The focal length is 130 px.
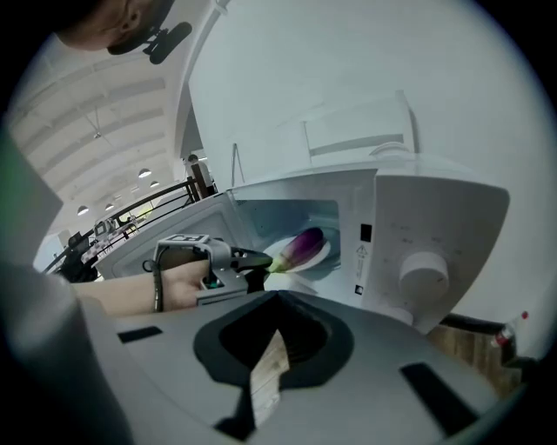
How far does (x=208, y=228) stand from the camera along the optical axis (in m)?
0.28

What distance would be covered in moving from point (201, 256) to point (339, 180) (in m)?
0.20

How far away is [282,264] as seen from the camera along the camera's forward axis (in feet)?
0.86

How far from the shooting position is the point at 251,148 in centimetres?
67.4

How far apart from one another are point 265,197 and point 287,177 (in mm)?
69

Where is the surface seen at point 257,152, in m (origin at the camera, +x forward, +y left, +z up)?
(0.660, 0.122, 0.402)

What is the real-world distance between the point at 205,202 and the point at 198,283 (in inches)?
7.69

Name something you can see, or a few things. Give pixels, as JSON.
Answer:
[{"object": "white plate", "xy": [324, 255]}, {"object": "eggplant", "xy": [304, 246]}]

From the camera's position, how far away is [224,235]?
1.050ft

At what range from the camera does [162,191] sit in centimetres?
175.8

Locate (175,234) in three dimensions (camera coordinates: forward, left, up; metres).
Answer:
(0.226, 0.211, -0.017)

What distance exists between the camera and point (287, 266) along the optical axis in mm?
260

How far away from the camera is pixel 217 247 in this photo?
0.17m

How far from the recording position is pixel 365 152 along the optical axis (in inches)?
11.82

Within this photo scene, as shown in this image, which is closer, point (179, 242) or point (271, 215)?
point (179, 242)

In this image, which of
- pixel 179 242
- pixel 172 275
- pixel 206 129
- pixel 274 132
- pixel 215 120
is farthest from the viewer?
pixel 206 129

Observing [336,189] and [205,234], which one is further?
[205,234]

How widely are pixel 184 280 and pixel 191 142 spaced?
4.18m
